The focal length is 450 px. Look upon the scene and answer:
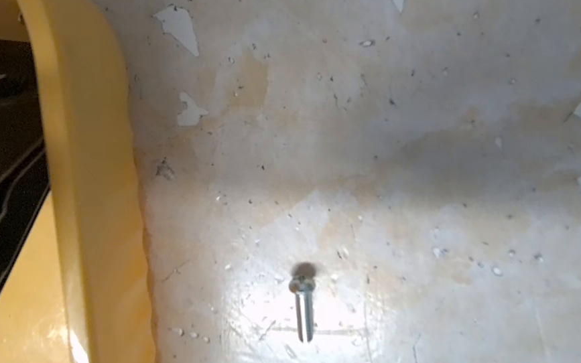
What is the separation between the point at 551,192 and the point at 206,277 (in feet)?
0.404

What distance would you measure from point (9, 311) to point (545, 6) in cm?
22.5

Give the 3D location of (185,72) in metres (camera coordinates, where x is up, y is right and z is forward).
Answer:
(0.037, -0.039, 0.159)

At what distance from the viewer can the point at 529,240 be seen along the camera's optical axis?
6.54 inches

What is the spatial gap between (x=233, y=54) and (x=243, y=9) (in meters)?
0.015

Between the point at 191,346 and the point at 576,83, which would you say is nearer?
the point at 576,83

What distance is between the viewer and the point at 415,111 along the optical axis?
0.159 meters

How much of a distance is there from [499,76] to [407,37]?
0.105ft

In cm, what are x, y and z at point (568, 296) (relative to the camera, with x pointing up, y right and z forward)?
(-3.6, 9.3, 16.9)

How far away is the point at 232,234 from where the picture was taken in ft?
0.555

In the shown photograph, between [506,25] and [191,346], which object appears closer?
[506,25]

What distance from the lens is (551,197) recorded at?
0.163 meters

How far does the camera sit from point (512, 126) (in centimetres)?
16.0

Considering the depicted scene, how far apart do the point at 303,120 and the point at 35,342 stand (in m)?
0.140

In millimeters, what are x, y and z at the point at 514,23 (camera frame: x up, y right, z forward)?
(49, 72, 154)

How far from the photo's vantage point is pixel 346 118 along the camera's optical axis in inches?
6.32

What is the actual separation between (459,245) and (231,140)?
87mm

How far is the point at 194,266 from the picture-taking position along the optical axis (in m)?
0.172

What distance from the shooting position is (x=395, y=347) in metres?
0.175

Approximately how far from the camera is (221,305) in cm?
17.4
